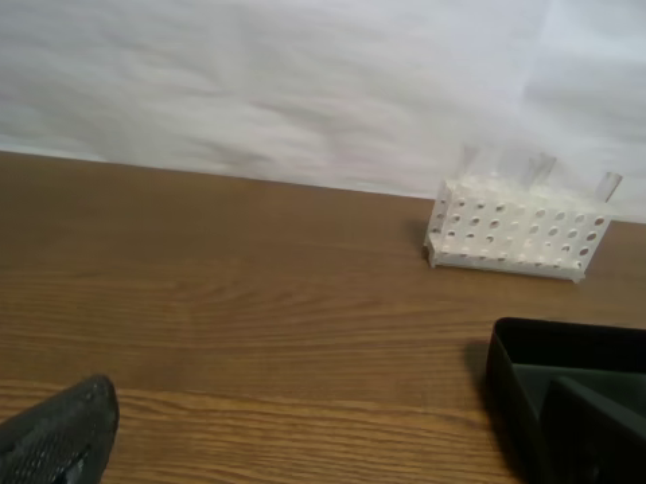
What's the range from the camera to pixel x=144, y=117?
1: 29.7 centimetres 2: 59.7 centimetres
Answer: 2
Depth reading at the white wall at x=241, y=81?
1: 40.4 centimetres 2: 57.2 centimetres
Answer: 2
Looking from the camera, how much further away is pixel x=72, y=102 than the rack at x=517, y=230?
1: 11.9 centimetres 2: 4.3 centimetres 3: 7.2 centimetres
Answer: 1
